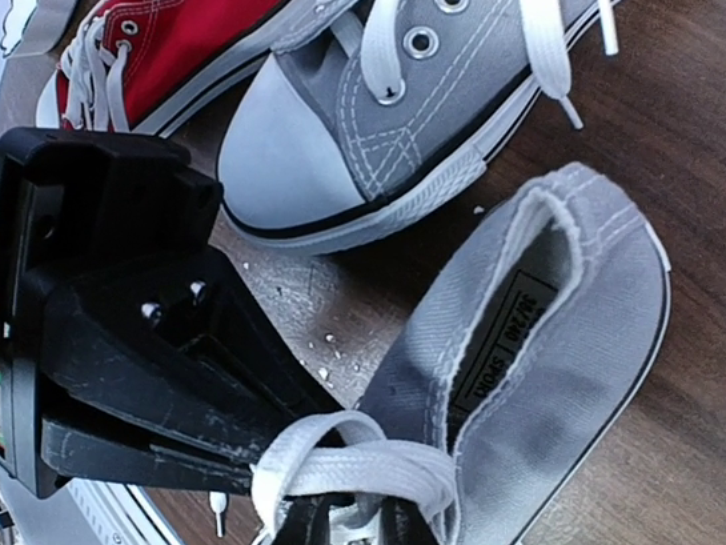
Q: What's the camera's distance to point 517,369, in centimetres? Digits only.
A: 10.0
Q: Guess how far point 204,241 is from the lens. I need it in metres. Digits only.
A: 0.129
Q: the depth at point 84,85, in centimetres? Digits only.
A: 20.4
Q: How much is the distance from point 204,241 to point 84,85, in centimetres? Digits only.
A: 16.3
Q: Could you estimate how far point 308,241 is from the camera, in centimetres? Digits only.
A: 14.6
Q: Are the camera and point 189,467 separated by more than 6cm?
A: yes
